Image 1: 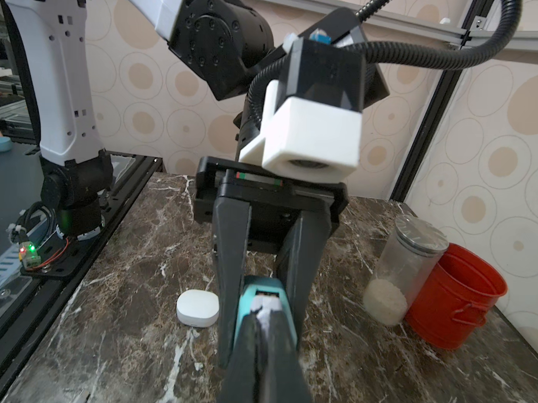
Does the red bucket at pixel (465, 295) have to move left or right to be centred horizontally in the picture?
left

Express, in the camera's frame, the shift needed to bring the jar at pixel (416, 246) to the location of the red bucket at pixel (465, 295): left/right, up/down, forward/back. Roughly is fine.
right by 7 centimeters / down by 6 centimeters / forward by 0 centimeters

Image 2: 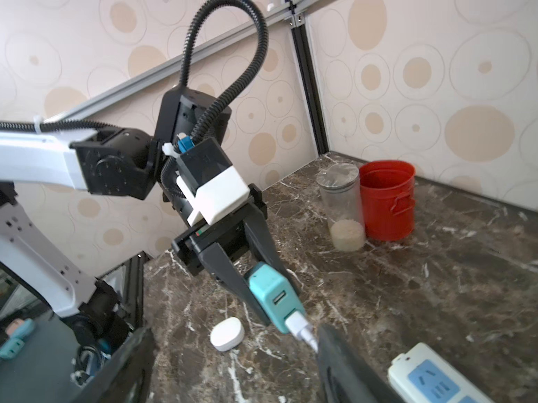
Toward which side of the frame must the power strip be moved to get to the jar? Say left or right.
left

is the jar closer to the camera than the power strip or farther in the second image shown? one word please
farther

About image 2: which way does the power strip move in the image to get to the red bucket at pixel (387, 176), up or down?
up

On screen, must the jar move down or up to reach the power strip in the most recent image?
down

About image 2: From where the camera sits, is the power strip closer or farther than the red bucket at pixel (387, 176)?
closer

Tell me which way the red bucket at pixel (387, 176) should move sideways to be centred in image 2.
left

